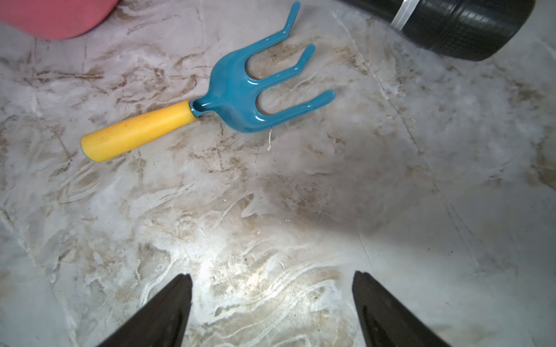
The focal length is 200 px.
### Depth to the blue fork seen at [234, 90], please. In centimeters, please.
Roughly 16.7 centimeters.

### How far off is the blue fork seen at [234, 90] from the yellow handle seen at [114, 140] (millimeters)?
Just about 112 millimeters.

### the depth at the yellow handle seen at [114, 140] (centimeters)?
17.0 centimeters.

